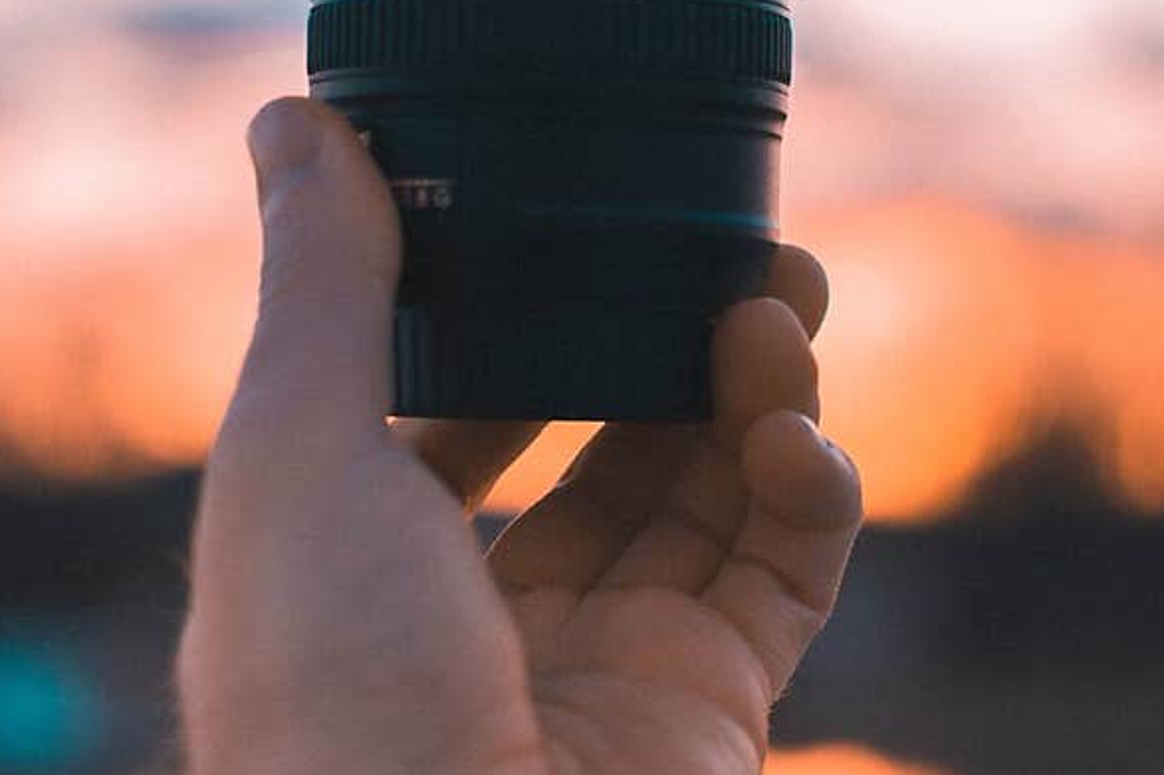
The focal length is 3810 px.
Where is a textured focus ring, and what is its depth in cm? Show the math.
Position in the image: (546, 32)
Opposite edges: (308, 26), (788, 38)
Size in pixels = √((788 − 308)² + (38 − 26)²) = 480 px
True size ≈ 6.7 cm
Distance from the camera = focal length × true size / size in pixels = 3810 × 6.7 / 480 = 53.2 cm
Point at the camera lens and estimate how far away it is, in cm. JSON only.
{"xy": [560, 20], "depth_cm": 53.2}
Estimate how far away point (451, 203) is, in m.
0.53
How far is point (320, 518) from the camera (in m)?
0.50
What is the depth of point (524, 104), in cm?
53.4
